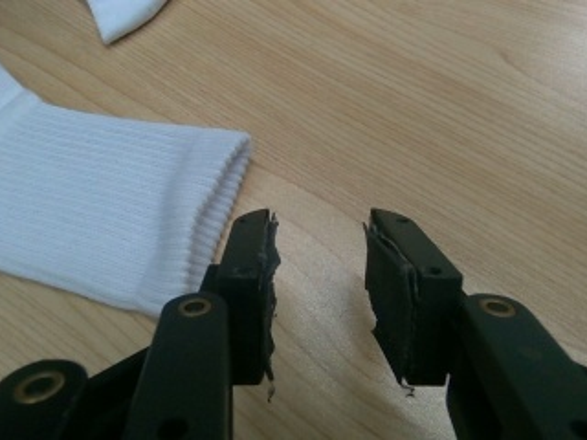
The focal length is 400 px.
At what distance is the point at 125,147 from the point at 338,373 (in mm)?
118

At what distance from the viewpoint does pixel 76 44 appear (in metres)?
0.187

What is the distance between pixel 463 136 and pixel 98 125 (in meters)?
0.147

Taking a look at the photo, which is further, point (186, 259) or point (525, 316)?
point (186, 259)

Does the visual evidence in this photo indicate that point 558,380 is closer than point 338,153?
Yes

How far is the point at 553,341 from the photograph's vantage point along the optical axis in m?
0.062

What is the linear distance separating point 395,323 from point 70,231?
4.84 inches

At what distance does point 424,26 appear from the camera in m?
0.176

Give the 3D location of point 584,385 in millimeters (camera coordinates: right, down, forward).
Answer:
(39, 22, 53)

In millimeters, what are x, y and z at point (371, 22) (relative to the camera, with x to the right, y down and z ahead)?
(35, -89, 179)

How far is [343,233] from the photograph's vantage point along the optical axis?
0.453 feet

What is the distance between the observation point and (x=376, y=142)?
153 mm

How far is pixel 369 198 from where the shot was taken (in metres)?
0.143

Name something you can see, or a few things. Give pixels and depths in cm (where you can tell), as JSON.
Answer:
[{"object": "folded sock", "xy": [121, 17]}, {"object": "flat sock", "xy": [81, 211], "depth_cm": 14.9}]

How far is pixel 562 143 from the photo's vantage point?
14.7 centimetres

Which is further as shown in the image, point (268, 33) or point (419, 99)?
point (268, 33)

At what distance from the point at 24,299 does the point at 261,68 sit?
0.128 metres

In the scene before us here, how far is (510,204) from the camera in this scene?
0.139 meters
